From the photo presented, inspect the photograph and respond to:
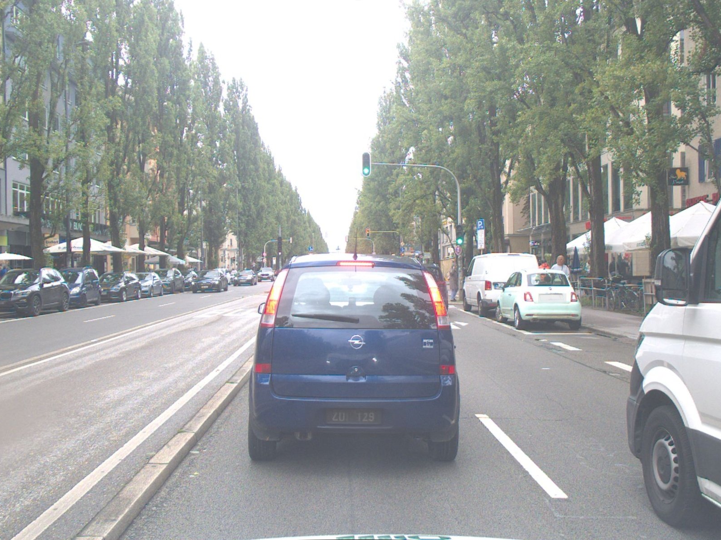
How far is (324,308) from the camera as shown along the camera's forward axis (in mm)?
5521

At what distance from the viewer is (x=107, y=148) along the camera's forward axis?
46729mm

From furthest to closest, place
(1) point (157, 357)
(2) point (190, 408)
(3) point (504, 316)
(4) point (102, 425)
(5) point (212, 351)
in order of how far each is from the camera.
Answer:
1. (3) point (504, 316)
2. (5) point (212, 351)
3. (1) point (157, 357)
4. (2) point (190, 408)
5. (4) point (102, 425)

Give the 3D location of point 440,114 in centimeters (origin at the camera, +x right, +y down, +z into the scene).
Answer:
(573, -1065, 5209)

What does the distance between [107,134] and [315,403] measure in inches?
1832

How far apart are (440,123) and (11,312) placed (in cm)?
3386

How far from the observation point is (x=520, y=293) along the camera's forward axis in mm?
18713

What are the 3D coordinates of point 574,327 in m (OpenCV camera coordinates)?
(5.41, 1.39, 18.40)

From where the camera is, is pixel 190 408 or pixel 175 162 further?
pixel 175 162

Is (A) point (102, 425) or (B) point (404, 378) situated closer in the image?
(B) point (404, 378)

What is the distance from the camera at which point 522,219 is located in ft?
237

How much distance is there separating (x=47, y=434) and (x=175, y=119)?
59.0m

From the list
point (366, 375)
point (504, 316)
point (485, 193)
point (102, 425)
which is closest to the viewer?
point (366, 375)

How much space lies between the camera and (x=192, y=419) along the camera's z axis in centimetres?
681

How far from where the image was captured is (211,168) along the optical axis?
249 ft

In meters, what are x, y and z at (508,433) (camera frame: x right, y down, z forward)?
(1.37, 1.45, 6.77)

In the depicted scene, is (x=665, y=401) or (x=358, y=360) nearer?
(x=665, y=401)

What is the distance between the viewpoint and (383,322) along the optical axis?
5.39 m

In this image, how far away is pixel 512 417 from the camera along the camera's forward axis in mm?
7499

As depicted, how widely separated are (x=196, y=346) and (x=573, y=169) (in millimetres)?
20301

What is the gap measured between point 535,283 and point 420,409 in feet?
44.9

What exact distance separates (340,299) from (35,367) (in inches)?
266

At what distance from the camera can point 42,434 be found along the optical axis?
6.14 metres
